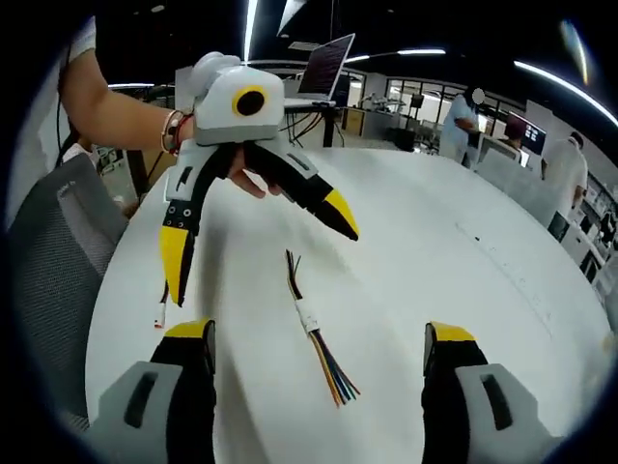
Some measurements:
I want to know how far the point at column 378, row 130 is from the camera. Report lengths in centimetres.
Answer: I'd estimate 404.2 centimetres.
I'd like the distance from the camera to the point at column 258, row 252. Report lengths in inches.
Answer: 8.9 inches, roughly.
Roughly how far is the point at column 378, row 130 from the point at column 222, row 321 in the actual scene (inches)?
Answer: I'd say 190.0 inches.
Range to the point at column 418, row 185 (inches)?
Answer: The point at column 418, row 185 sits about 17.3 inches away.
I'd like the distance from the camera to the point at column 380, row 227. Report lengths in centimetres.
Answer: About 28.3 centimetres from the camera.
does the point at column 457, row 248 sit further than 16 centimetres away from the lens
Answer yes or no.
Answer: yes
